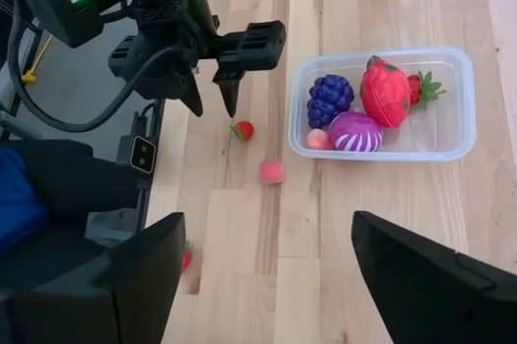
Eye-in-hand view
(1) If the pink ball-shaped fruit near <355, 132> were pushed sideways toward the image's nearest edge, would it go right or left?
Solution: Right
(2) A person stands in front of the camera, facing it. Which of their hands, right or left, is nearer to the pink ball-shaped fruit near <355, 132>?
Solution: Left
